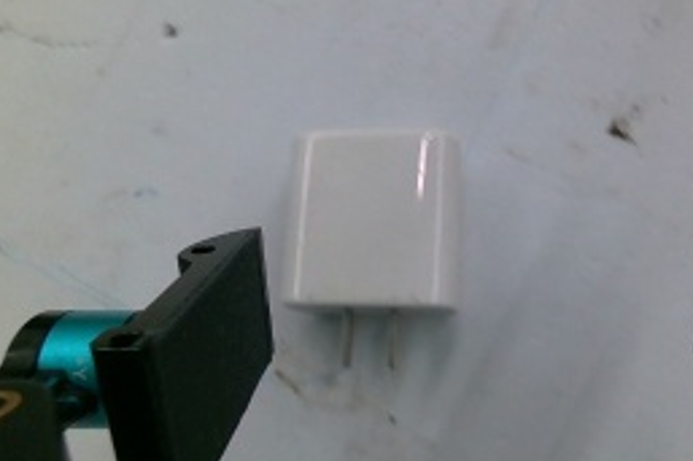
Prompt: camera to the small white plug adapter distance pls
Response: 15.8 centimeters

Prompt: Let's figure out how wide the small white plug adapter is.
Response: 4.5 centimeters

